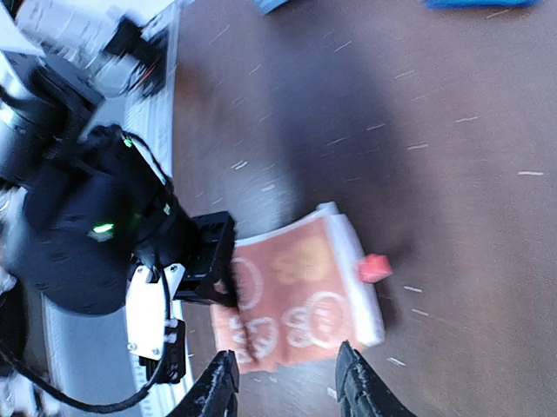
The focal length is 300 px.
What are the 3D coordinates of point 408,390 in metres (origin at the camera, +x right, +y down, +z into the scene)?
(0.113, 0.165, 0.212)

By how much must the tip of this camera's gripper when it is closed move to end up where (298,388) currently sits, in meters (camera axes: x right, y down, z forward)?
(0.015, 0.128, 0.165)

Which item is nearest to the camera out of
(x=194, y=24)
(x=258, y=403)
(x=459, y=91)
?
(x=459, y=91)

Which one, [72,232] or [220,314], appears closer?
[72,232]

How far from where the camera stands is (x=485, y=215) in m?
0.218

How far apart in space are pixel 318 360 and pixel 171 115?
41.0 cm

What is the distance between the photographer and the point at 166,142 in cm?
43.0

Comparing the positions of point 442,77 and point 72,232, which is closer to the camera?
point 72,232

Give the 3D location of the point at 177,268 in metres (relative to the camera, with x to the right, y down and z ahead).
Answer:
(-0.079, 0.046, 0.211)

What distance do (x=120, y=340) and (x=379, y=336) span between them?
38.6 centimetres

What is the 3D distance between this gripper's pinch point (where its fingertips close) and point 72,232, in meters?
0.107

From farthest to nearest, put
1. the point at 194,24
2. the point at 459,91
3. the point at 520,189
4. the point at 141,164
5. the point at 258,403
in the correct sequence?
the point at 194,24, the point at 258,403, the point at 459,91, the point at 520,189, the point at 141,164

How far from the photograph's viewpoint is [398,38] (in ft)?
0.955

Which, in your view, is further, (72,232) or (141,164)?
(141,164)

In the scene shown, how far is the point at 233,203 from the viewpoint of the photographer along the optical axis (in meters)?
0.342

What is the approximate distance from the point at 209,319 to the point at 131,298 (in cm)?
14.0

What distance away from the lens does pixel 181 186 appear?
0.389m

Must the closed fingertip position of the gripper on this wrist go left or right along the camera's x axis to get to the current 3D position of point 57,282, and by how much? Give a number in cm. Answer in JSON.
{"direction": "left", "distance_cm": 10.8}

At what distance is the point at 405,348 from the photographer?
22.4 centimetres

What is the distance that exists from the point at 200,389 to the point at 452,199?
24.9 centimetres

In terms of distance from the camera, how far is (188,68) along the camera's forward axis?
455mm

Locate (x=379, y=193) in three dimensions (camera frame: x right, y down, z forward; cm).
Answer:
(9.0, -1.3, 26.8)

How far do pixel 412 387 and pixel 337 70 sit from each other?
0.342 m

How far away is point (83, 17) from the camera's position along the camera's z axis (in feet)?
1.023

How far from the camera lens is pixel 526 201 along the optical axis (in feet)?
0.659

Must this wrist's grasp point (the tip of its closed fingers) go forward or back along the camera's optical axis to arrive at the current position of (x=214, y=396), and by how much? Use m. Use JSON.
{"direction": "back", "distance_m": 0.026}

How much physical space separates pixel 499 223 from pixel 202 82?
436 millimetres
